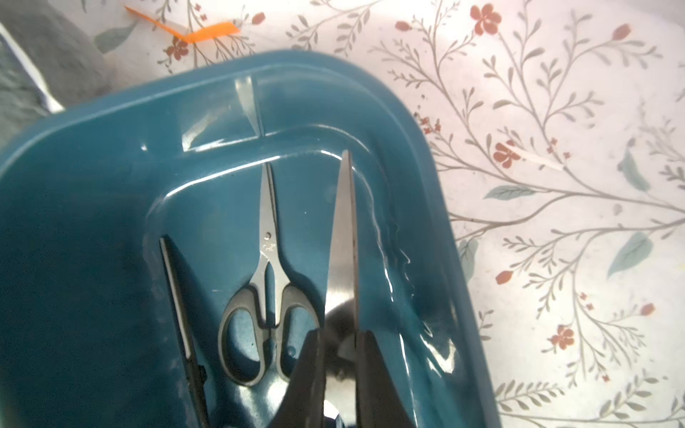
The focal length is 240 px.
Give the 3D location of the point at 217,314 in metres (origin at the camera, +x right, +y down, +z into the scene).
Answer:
(-0.073, 0.058, 0.144)

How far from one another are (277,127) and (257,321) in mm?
103

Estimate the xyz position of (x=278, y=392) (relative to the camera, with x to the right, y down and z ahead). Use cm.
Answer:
(-3.6, 10.2, 14.4)

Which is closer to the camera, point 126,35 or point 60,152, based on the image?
point 60,152

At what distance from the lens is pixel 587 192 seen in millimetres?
144

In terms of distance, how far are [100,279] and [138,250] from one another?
20mm

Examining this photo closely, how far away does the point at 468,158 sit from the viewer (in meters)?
0.146

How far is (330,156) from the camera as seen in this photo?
14.0 centimetres

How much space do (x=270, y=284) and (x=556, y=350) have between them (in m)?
0.176

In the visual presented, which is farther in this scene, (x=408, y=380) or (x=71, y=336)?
(x=408, y=380)

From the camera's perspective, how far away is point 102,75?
0.124 metres

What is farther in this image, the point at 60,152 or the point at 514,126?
the point at 514,126

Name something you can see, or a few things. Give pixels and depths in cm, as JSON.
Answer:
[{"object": "storage box", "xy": [110, 141], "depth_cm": 9.8}]

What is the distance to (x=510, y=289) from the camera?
0.474ft

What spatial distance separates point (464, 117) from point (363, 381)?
0.144 meters

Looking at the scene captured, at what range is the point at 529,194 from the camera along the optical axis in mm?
145

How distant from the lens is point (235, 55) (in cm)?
15.4

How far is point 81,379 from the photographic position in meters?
0.106
